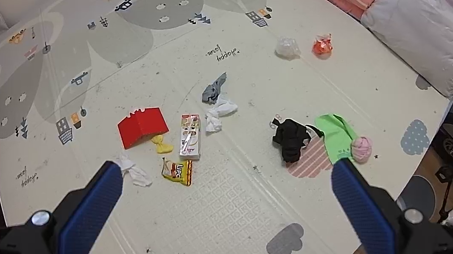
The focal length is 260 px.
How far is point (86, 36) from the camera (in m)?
0.984
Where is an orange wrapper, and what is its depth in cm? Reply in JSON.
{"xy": [322, 45], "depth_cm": 86.6}
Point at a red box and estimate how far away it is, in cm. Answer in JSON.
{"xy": [142, 130], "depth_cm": 68.7}
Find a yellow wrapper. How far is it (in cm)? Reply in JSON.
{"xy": [178, 172], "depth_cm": 64.6}
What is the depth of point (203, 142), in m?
0.710
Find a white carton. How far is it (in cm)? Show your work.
Position in the image: (191, 136)
Endpoints: (189, 159), (190, 113)
Apparent span = sqrt((190 - 189)^2 + (159 - 113)^2) = 46 px
Physical span: about 12.7 cm
Depth = focal length * physical span / apparent span = 260 * 12.7 / 46 = 71.8 cm
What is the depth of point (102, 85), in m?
0.817
